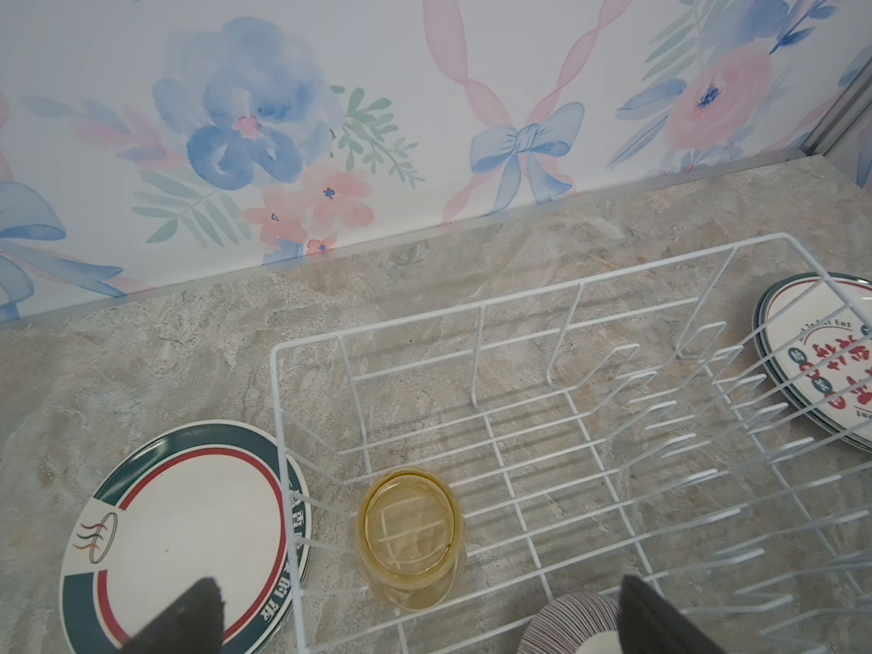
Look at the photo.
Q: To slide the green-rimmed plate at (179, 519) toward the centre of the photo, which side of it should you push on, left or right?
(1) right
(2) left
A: (2) left
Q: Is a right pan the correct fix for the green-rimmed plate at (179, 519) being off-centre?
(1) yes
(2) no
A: (2) no
